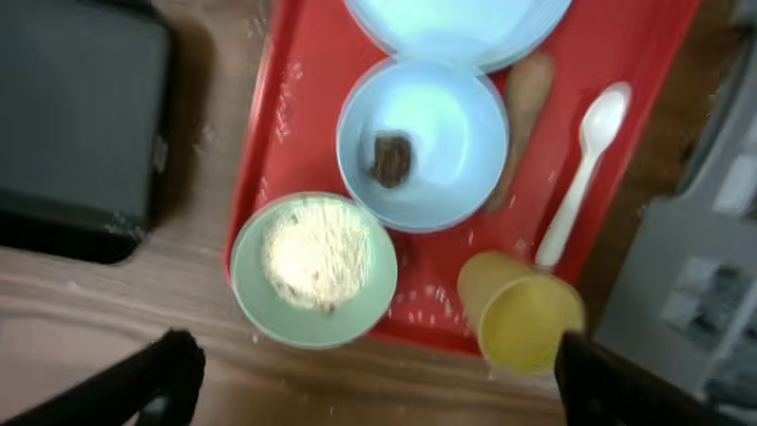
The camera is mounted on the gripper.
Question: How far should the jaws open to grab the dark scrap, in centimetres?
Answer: 2.8

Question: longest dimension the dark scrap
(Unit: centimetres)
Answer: 4.0

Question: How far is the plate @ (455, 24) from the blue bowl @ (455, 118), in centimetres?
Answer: 7.0

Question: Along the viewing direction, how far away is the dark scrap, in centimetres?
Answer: 29.1

